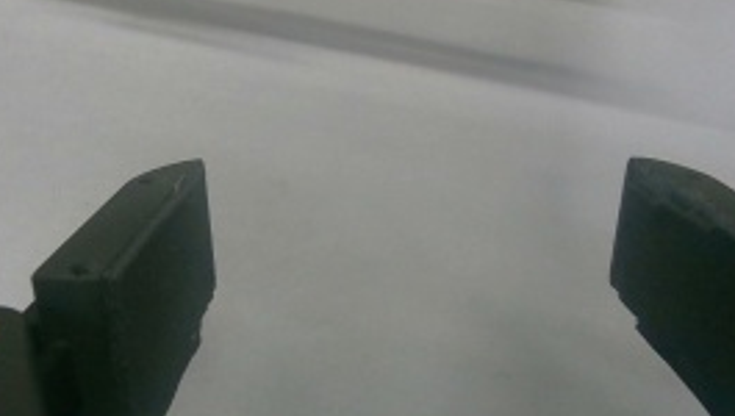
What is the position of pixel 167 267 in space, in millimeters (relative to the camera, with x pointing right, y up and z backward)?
(-27, -8, -81)

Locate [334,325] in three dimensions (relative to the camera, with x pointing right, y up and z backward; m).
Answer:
(-0.007, -0.024, -0.123)

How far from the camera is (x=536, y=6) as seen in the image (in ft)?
0.585

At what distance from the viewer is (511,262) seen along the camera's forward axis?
0.133m

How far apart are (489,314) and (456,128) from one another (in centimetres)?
5.0

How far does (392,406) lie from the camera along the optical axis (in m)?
0.115

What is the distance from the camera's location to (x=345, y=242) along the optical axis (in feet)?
0.437

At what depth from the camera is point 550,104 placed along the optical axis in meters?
0.158

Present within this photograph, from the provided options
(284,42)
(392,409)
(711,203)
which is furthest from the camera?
(284,42)

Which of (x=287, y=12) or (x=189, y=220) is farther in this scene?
(x=287, y=12)

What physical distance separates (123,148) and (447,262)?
8.1 cm

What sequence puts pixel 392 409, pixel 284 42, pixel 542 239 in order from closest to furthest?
1. pixel 392 409
2. pixel 542 239
3. pixel 284 42

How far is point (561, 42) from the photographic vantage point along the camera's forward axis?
0.170 metres

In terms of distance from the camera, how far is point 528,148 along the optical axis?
15.0 cm

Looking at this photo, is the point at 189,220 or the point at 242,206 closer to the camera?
the point at 189,220

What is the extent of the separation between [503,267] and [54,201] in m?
0.101

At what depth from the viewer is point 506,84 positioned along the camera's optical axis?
0.527ft

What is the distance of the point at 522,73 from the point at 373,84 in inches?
1.62

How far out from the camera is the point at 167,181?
0.089 meters

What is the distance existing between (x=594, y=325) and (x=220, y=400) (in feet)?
0.252

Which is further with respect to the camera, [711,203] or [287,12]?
[287,12]

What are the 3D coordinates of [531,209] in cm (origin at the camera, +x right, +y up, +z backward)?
(3.8, 0.0, -14.0)
